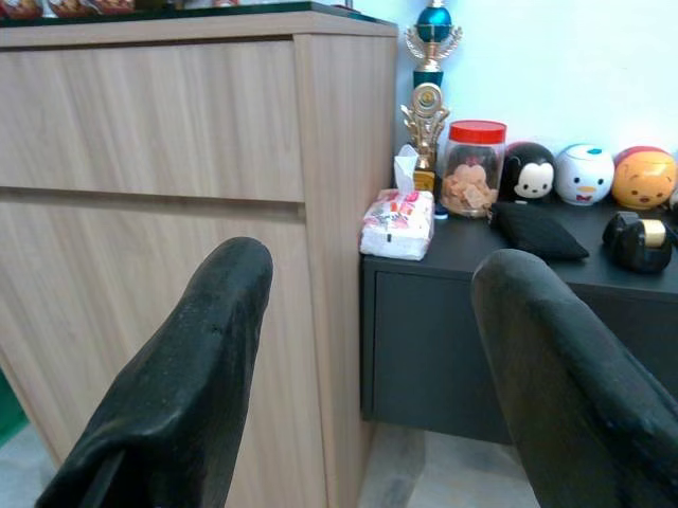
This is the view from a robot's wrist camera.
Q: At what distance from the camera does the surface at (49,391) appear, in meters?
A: 0.722 m.
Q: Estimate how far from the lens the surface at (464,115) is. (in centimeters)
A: 87.8 cm.
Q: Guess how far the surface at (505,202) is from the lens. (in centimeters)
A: 74.8 cm.
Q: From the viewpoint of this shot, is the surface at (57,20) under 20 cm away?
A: No.
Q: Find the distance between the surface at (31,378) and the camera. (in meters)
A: 0.717 m.
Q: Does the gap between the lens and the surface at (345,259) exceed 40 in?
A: No.
